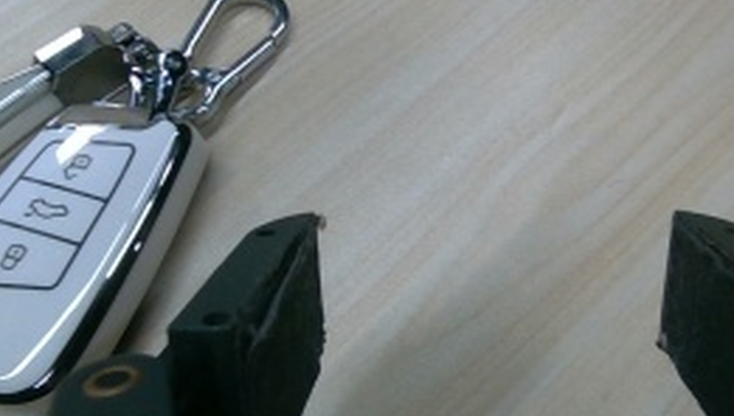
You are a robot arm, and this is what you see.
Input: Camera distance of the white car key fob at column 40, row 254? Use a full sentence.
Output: The white car key fob at column 40, row 254 appears at a camera distance of 13.1 cm.
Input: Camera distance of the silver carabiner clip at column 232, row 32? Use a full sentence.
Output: The silver carabiner clip at column 232, row 32 appears at a camera distance of 17.0 cm.
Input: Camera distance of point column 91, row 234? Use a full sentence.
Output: Point column 91, row 234 appears at a camera distance of 13.3 cm.
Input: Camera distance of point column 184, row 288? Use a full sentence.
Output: Point column 184, row 288 appears at a camera distance of 14.2 cm.
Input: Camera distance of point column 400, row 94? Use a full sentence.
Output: Point column 400, row 94 appears at a camera distance of 15.8 cm.
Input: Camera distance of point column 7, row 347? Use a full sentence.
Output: Point column 7, row 347 appears at a camera distance of 12.5 cm.
